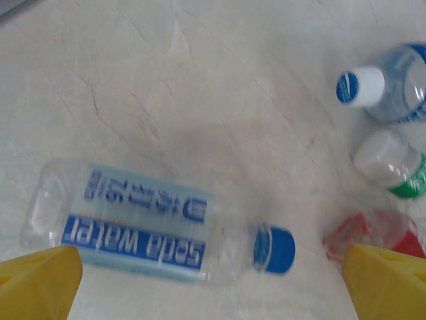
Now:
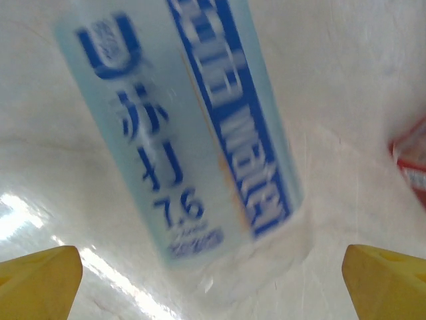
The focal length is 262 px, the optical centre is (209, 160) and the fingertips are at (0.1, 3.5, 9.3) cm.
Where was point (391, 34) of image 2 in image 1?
[311, 168]
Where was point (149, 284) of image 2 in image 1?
out of view
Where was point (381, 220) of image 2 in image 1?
[326, 301]
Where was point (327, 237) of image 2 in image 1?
[285, 316]
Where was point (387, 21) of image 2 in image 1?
[307, 160]
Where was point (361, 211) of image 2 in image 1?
[309, 293]
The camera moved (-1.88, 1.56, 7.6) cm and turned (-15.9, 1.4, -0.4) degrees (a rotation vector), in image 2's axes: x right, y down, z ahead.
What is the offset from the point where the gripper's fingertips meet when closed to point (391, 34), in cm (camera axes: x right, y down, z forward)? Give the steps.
Match in image 1: (311, 168)
Lens distortion: small
Without the rotation = (311, 168) rotated by (15.9, -1.4, 0.4) degrees = (307, 95)
Parallax in x = 307 - 391 = -84 px
Pixels from centre = 307 - 209 = 98 px
Depth = (focal length × move right - pixels from centre × move ahead) / parallax = (262 × (-1.88) - 98 × 7.6) / (-84) = (-492.56 - 744.8) / (-84) = -1237.36 / (-84) = 14.7 cm
Right of the camera = (x - centre x) × depth / focal length = (391 - 209) × 14.7 / 262 = 10.2 cm
Down from the camera = (y - centre y) × depth / focal length = (34 - 160) × 14.7 / 262 = -7.1 cm
From the fingertips = (right, down, depth) - fingertips = (10.2, -7.1, 14.7) - (0.1, 3.5, 9.3) = (10.1, -10.6, 5.4) cm
Between the fingers? no
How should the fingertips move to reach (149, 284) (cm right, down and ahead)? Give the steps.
Match in image 1: out of view, so can't triangulate
Depth ≈ 14.0 cm
Right of the camera = (x - centre x) × depth / focal length = (149 - 209) × 14.0 / 262 = -3.2 cm
Down from the camera = (y - centre y) × depth / focal length = (284 - 160) × 14.0 / 262 = 6.6 cm
From the fingertips = (right, down, depth) - fingertips = (-3.2, 6.6, 14.0) - (0.1, 3.5, 9.3) = (-3.3, 3.1, 4.7) cm
Between the fingers? no
